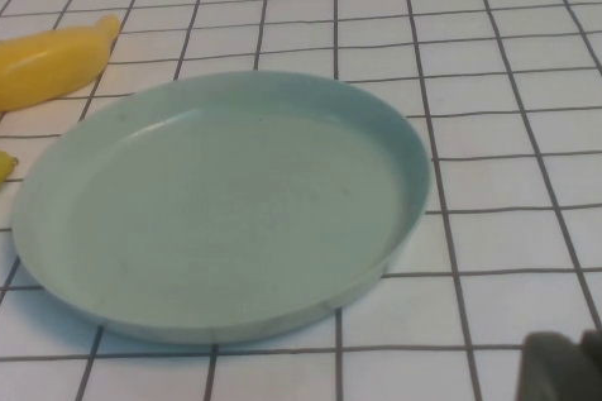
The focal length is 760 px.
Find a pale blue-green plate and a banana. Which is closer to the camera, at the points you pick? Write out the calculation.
Pale blue-green plate: pixel (218, 208), depth ≈ 36.9 cm
Banana: pixel (15, 74), depth ≈ 44.5 cm
Compare the depths: 36.9 < 44.5
Answer: pale blue-green plate
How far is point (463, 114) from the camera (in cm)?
41.7
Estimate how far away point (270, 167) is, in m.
0.391
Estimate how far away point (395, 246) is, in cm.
33.3
